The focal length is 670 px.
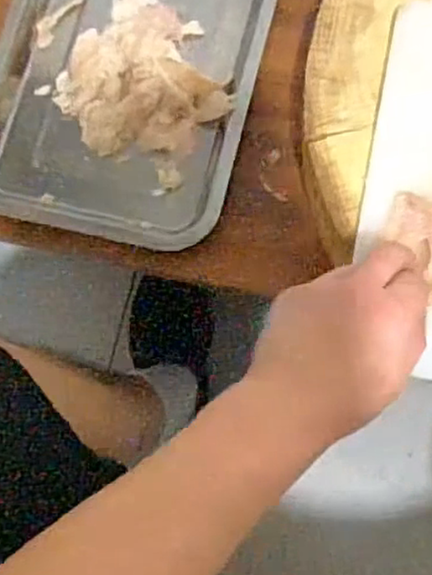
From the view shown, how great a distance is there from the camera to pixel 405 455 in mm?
775

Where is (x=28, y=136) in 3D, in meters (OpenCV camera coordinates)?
(-0.151, -0.122, 0.573)

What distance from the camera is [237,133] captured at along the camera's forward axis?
538 millimetres

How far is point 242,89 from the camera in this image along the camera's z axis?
54.6cm

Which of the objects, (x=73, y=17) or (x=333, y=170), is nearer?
(x=333, y=170)

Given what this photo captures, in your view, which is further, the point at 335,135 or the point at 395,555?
the point at 395,555

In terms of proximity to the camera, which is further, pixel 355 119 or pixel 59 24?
pixel 59 24

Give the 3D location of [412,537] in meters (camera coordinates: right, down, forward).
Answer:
(0.233, 0.296, 0.758)

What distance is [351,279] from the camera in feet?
1.203

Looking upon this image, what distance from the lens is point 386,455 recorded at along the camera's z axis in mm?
780

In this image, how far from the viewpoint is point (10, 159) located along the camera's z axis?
560mm

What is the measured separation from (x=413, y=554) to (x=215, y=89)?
56.3 cm

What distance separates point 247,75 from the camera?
0.550m

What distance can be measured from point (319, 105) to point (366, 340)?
20.7 centimetres

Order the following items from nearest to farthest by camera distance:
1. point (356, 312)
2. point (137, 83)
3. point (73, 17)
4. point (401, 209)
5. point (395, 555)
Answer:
point (356, 312), point (401, 209), point (137, 83), point (73, 17), point (395, 555)

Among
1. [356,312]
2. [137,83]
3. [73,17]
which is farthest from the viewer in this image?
[73,17]

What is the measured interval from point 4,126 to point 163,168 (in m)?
0.132

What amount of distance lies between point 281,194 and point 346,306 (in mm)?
200

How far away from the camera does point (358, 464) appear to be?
785mm

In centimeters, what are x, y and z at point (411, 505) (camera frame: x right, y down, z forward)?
(23.3, 26.0, 76.5)

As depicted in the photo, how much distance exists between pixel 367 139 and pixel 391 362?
0.195 meters

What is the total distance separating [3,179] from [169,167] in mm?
130

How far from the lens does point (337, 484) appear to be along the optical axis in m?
0.784
